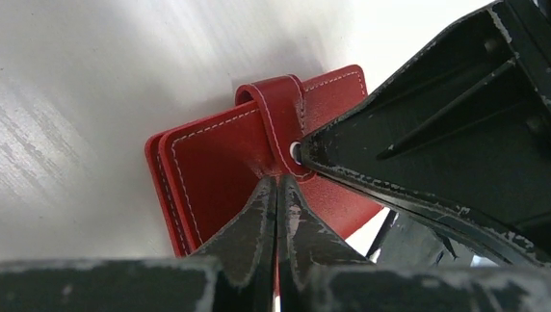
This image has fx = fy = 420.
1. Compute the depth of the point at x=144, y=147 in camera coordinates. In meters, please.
0.135 meters
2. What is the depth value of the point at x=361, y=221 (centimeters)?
19.0 centimeters
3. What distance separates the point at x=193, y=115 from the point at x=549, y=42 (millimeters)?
108 millimeters
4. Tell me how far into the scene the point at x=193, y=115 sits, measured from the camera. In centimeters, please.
14.8 centimeters
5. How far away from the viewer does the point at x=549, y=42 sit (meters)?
0.096 meters
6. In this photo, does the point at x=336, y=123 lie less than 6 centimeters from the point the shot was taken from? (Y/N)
N
